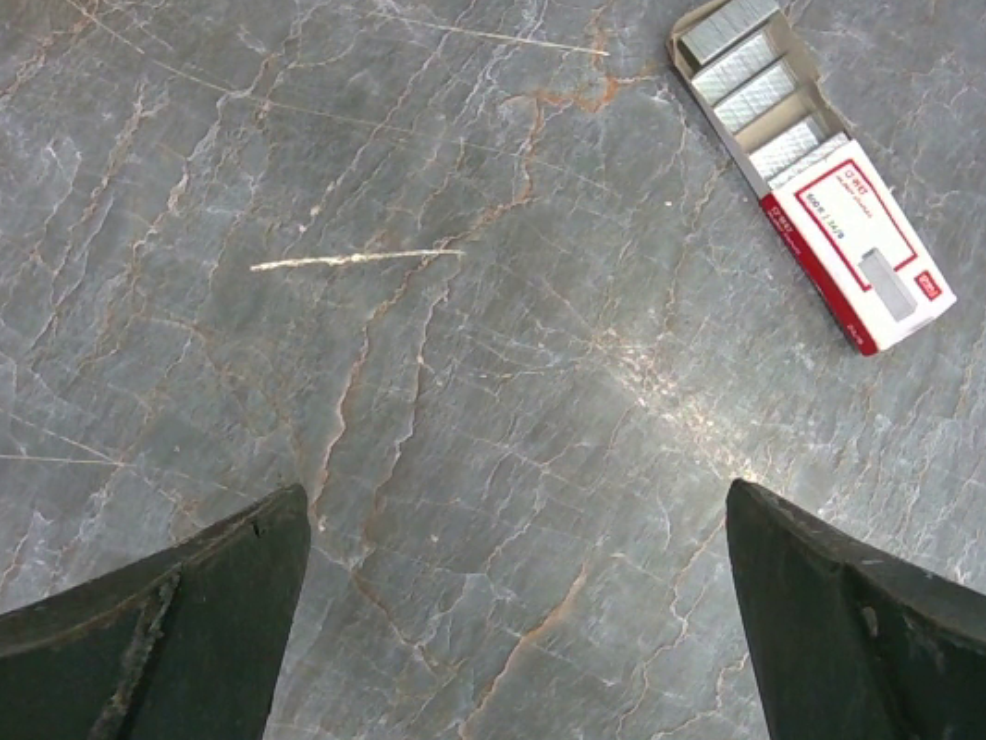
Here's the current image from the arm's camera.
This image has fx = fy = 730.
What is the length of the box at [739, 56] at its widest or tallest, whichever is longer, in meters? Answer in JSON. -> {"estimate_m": 0.136}
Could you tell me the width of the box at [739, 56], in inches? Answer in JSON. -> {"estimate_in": 1.6}
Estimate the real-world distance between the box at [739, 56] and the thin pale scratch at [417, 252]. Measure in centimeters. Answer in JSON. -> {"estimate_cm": 13.7}
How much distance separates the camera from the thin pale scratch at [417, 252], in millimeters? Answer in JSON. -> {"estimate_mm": 245}
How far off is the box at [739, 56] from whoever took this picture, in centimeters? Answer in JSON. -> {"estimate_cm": 26.0}
